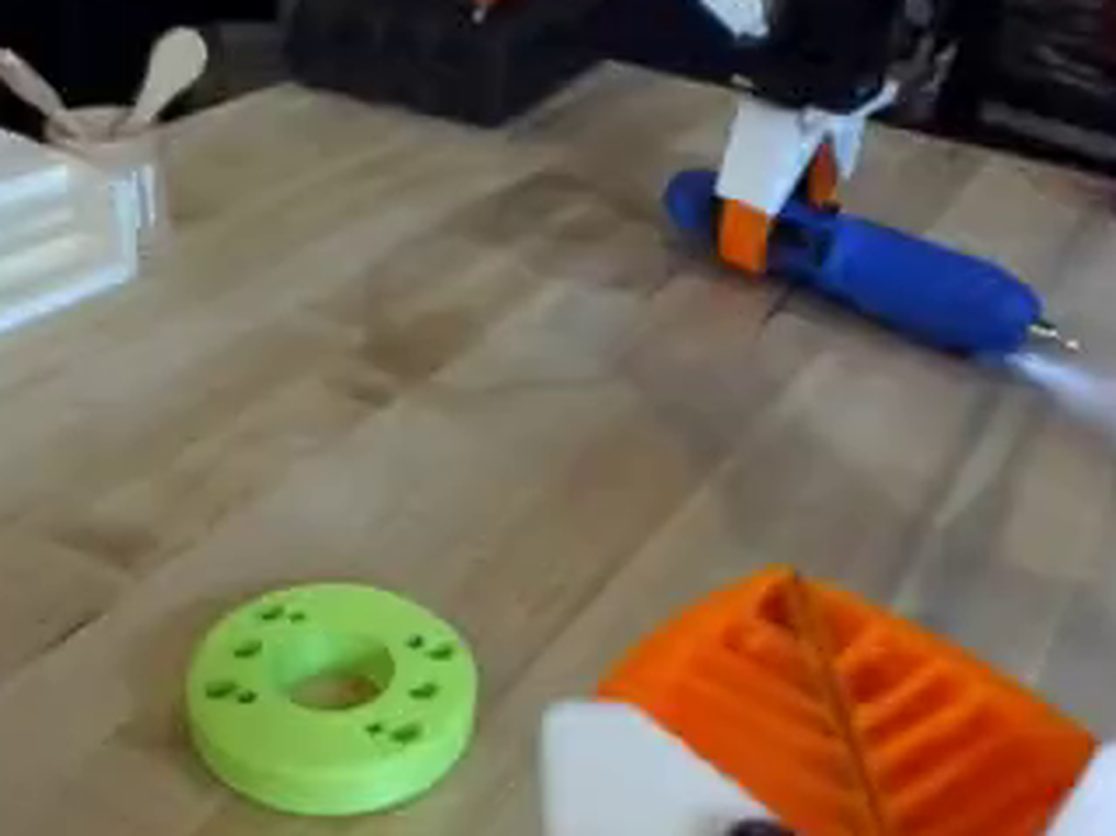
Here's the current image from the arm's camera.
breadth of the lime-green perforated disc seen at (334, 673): 8.7 cm
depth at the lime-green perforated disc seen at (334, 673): 41.5 cm
